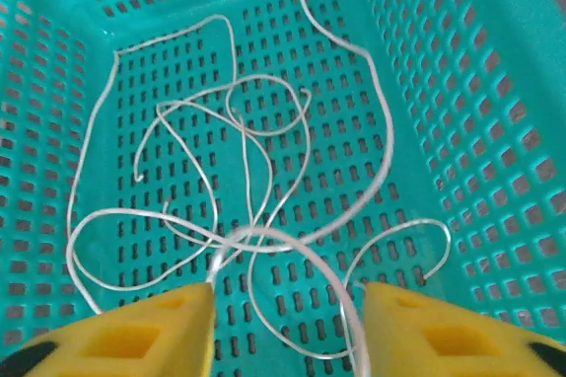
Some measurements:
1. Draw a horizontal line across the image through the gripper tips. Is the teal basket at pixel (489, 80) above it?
Yes.
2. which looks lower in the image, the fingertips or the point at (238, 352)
In the image, the point at (238, 352) appears lower than the fingertips.
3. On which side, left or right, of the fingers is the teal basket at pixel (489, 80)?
I'd say right.
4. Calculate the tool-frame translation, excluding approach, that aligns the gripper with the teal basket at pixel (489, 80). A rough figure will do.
Move the gripper 7 centimeters right and 4 centimeters up.
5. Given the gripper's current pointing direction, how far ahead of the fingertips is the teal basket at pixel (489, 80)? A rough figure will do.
Still 7 centimeters.
